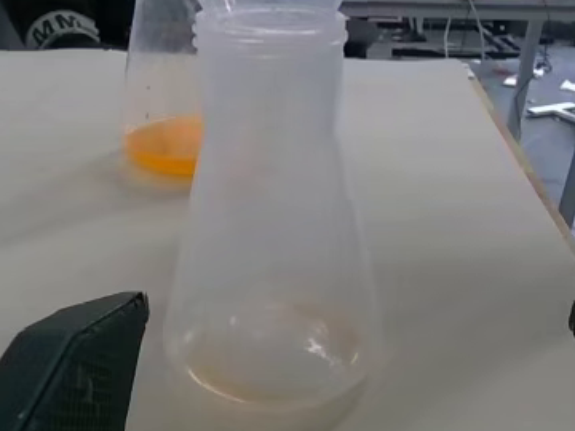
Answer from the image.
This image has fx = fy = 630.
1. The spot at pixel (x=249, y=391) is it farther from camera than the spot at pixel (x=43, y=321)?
Yes.
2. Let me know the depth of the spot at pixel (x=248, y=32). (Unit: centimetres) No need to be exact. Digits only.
17
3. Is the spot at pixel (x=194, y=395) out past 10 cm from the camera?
Yes.
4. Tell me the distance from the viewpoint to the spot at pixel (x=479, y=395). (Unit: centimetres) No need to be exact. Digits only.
23
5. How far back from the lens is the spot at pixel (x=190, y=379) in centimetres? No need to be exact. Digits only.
23
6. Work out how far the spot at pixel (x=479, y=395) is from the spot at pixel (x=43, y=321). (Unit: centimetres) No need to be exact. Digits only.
18
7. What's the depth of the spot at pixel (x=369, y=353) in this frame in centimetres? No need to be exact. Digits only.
24
